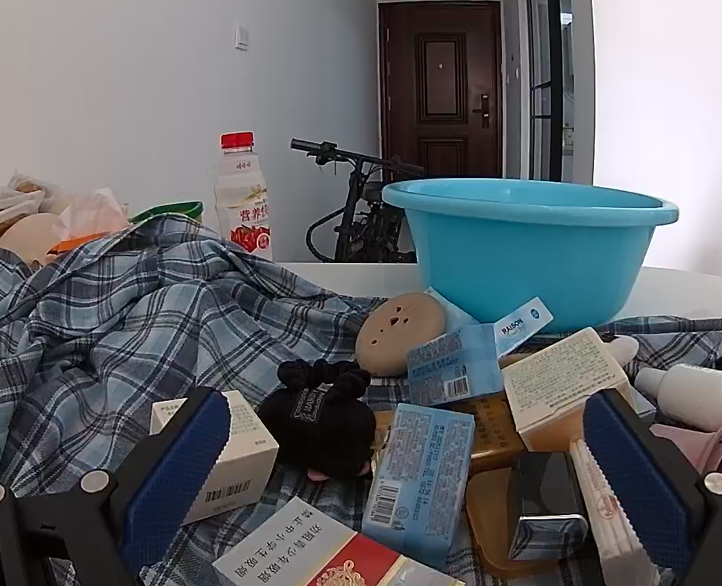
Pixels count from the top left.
Operator: The red cap at column 238, row 140 from point column 486, row 52, distance, in centimeters? Not visible? Then just say NOT_FOUND.
Robot: 403.0 centimetres.
Operator: Range to point column 624, row 24, in centimeters?
Robot: 115.3 centimetres.
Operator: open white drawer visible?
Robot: No.
Operator: Do you see a plaid cloth anywhere?
Robot: Yes.
Operator: Give me the depth of the blue plastic basin at column 530, row 248. Report lengths in centimeters. Not visible? Then just say NOT_FOUND.
Robot: 30.4 centimetres.
